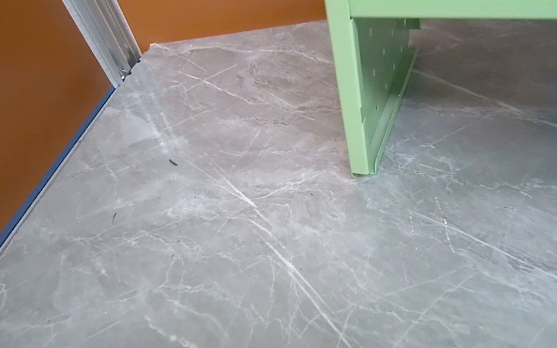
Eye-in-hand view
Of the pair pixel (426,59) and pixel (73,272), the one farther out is pixel (426,59).
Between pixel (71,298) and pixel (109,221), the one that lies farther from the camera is pixel (109,221).
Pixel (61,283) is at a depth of 0.267 m.
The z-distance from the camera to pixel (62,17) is 0.473 m.
